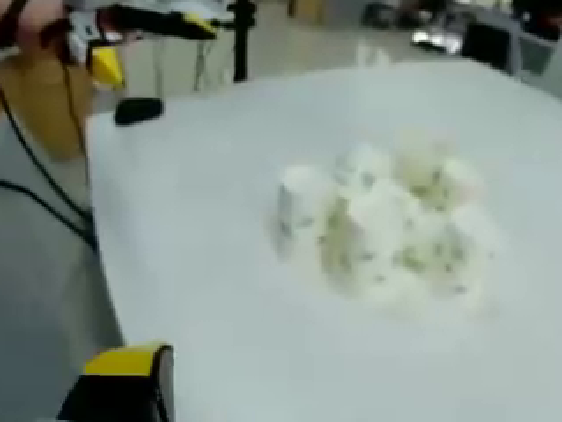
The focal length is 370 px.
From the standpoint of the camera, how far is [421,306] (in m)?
0.32

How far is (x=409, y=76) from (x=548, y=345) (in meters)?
0.80

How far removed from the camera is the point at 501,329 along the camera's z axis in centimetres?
29.0

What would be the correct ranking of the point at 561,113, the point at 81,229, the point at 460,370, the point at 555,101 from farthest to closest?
the point at 555,101 > the point at 561,113 > the point at 81,229 > the point at 460,370

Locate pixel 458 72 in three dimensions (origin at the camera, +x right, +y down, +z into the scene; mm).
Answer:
(514, -417, 968)

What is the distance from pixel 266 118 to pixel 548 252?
490 mm

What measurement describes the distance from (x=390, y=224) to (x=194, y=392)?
0.684 ft

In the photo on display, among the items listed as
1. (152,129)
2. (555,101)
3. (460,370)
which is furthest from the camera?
(555,101)

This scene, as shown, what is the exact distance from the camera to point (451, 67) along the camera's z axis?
1016 millimetres

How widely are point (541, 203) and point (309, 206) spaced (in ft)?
1.20

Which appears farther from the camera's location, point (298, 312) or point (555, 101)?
point (555, 101)

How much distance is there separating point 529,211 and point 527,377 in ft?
0.89

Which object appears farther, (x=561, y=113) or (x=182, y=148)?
(x=561, y=113)

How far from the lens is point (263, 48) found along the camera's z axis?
4.05 meters

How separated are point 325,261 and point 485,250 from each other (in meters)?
0.15

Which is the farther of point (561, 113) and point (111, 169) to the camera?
point (561, 113)

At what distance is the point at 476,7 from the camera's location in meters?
3.76

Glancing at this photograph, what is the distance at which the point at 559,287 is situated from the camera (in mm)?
321

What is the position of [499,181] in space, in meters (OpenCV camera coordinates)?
(0.323, -0.042, 0.490)

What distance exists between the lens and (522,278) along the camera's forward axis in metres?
0.34

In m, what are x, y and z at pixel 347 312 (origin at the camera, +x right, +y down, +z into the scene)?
(0.057, 0.091, 0.322)

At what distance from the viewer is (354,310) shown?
323mm

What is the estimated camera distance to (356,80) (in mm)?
828
